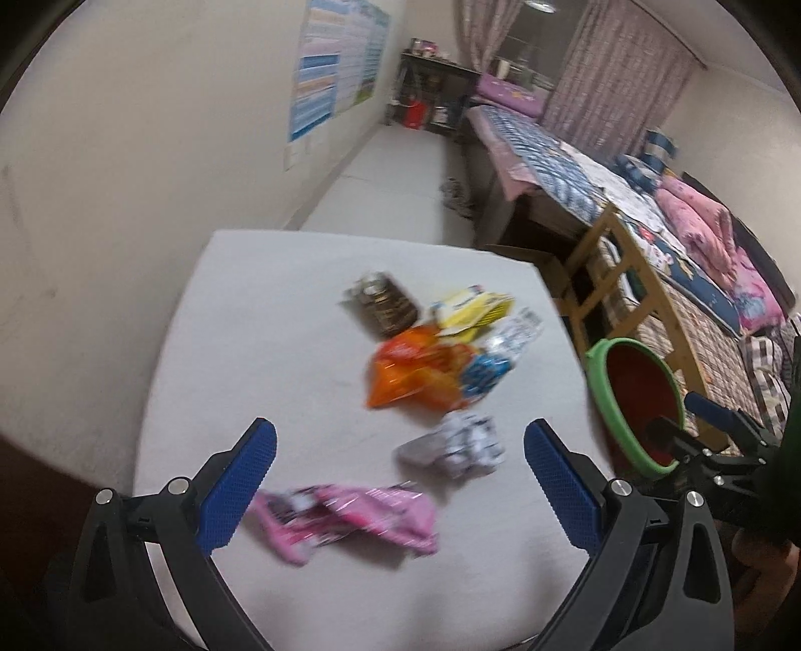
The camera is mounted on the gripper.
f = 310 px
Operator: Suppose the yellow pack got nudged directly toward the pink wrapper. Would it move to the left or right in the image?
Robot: left
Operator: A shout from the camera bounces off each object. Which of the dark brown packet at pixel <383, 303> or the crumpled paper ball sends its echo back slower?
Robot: the dark brown packet
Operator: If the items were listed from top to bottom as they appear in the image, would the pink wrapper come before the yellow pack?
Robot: no
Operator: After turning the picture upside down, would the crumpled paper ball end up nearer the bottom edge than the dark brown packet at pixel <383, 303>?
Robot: no
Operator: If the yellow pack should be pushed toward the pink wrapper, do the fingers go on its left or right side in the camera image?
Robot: right
